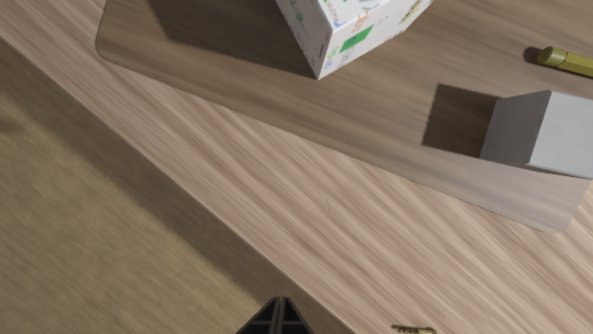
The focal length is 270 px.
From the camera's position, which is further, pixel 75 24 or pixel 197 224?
pixel 197 224

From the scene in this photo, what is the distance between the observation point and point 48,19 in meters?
0.17

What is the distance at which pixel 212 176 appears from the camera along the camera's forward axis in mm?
174

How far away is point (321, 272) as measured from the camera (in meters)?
0.18

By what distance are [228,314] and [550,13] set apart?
39.00 inches

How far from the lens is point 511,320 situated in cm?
18.1

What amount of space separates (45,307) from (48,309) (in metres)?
0.01

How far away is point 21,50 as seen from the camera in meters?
0.17

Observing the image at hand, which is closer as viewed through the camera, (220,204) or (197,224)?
(220,204)

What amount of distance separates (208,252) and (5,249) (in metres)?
0.65

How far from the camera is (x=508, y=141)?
5.78 inches

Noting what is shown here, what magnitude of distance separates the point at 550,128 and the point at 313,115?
117 mm

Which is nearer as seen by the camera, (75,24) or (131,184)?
(75,24)

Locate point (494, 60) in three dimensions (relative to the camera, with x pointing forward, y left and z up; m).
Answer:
(0.162, -0.117, 0.063)

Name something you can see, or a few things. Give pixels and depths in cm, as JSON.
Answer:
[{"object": "bolt", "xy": [416, 330], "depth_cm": 18.0}, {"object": "cube", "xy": [542, 134], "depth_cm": 13.0}]

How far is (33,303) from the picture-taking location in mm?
891

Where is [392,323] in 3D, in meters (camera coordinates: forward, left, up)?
(0.183, -0.064, -0.104)

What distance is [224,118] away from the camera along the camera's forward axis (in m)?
0.17
